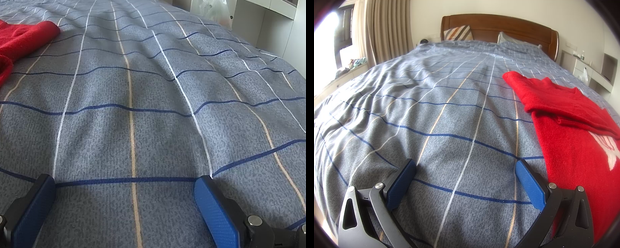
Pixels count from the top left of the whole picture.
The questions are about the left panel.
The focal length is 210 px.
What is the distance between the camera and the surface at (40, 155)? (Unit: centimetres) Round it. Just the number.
9
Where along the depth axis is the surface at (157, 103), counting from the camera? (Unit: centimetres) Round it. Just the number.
15
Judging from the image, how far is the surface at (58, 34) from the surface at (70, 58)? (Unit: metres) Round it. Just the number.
0.08
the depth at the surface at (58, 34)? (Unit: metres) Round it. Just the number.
0.24
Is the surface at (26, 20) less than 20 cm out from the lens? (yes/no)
no
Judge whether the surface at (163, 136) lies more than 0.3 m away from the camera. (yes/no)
no
